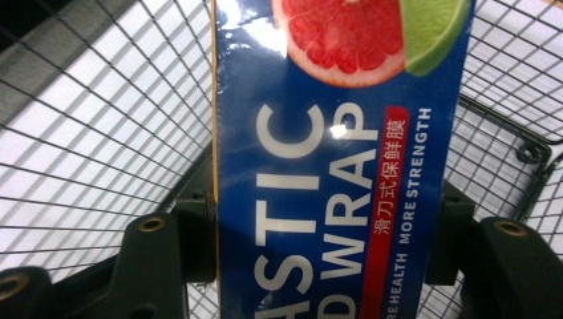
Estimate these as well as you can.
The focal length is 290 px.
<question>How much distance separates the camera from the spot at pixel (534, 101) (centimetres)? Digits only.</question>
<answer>20</answer>
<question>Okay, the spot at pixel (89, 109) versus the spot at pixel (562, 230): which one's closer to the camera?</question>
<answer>spot at pixel (562, 230)</answer>
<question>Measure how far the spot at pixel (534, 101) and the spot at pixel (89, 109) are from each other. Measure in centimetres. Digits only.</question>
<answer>33</answer>
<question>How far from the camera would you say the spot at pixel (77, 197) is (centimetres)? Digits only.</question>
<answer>21</answer>
